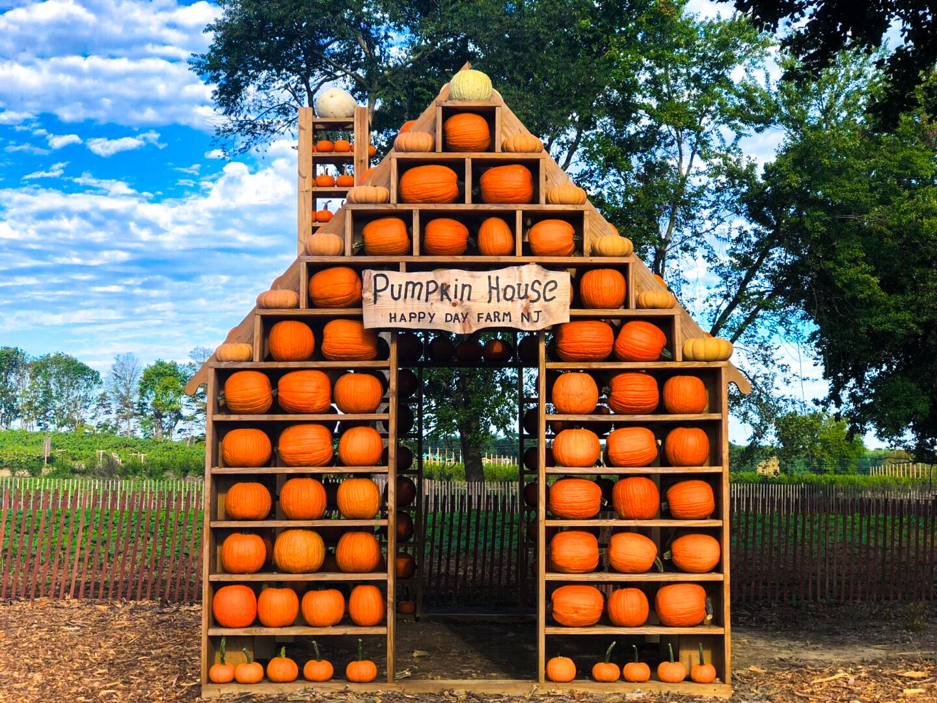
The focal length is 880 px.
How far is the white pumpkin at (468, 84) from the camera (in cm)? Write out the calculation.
Edge pixels: (449, 84), (492, 84)
Actual span ~ 38.7 cm
Apparent span = 492 - 449 = 43 px
Depth = focal length * actual span / apparent span = 880 * 38.7 / 43 = 792.0 cm
